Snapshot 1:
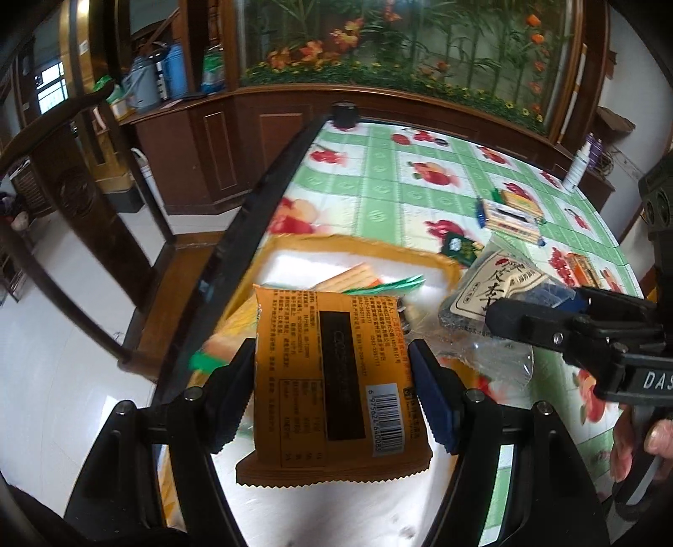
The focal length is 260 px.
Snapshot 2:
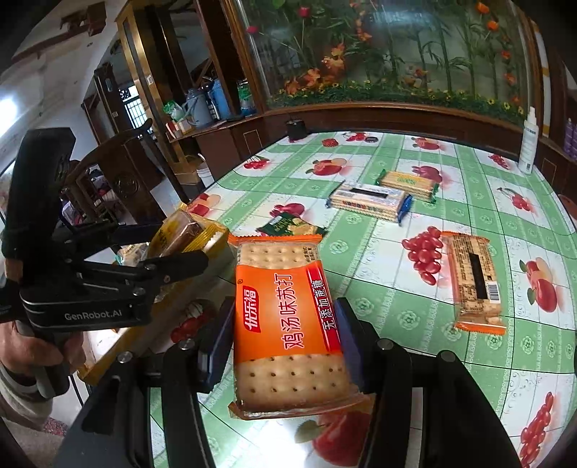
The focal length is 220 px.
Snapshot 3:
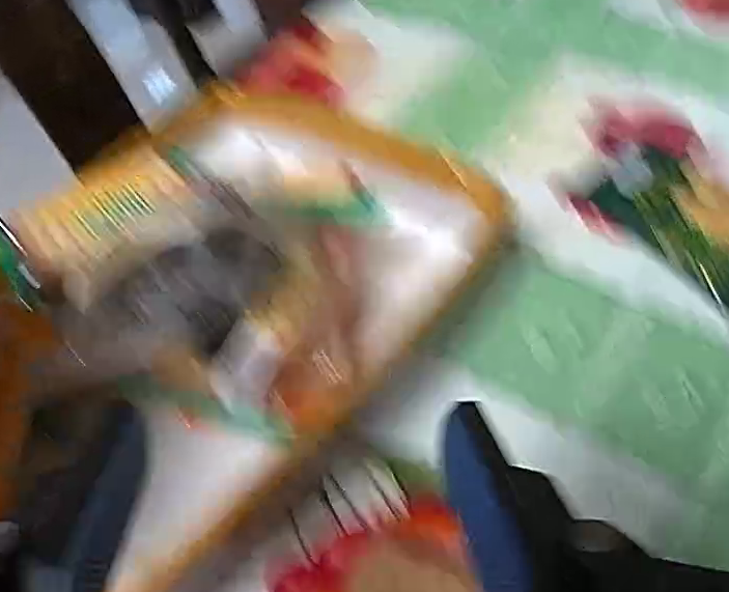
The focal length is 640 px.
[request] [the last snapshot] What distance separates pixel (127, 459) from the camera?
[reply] 9.9 centimetres
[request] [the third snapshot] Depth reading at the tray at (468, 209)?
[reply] 23.0 centimetres
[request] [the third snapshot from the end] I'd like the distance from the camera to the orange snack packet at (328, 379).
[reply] 9.7 centimetres
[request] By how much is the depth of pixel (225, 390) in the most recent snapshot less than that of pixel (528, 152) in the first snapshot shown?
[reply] 81.5 centimetres
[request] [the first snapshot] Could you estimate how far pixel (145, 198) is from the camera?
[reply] 50.0 centimetres
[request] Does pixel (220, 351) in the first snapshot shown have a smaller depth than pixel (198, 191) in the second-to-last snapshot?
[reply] yes
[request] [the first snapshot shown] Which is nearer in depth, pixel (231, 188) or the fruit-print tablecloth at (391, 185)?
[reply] the fruit-print tablecloth at (391, 185)
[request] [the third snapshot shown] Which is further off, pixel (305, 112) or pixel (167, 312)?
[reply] pixel (305, 112)
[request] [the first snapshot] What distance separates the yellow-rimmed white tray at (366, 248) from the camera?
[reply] 23.4 centimetres
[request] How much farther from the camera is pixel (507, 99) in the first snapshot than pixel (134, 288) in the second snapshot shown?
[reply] 79.8 centimetres
